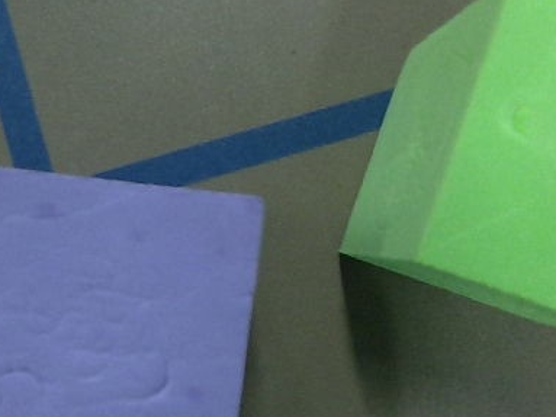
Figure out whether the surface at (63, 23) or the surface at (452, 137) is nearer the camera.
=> surface at (452, 137)
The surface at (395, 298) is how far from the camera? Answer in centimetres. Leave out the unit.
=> 19.3
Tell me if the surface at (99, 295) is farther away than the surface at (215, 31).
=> no
